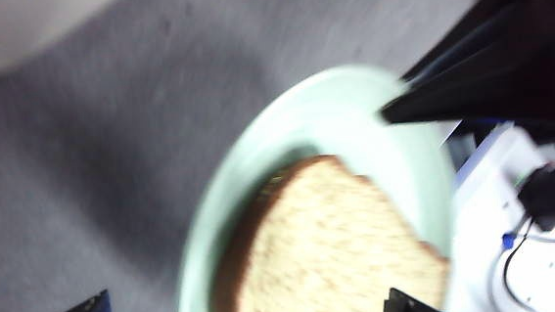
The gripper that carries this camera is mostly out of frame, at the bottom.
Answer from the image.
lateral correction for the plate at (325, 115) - Right.
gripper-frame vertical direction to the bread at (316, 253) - Down.
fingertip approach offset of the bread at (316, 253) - 8.4 centimetres.
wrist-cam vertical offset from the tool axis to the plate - Up: 4.0 centimetres.
